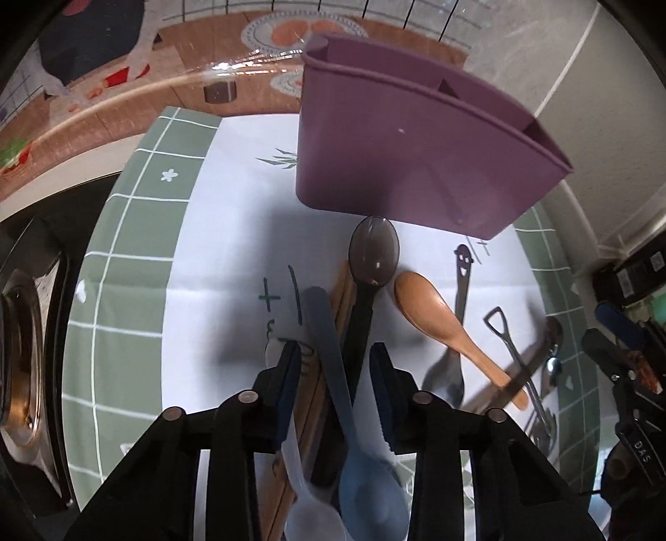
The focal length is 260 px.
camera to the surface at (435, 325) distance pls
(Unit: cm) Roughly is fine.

About 14cm.

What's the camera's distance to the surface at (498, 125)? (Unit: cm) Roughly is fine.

That's 9cm.

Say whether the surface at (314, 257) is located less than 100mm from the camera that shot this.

no

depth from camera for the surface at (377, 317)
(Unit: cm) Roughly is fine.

Roughly 15cm from the viewpoint.

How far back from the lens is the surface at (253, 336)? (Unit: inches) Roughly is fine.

Depth: 5in.

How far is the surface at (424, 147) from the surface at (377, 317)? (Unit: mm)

roughly 101mm

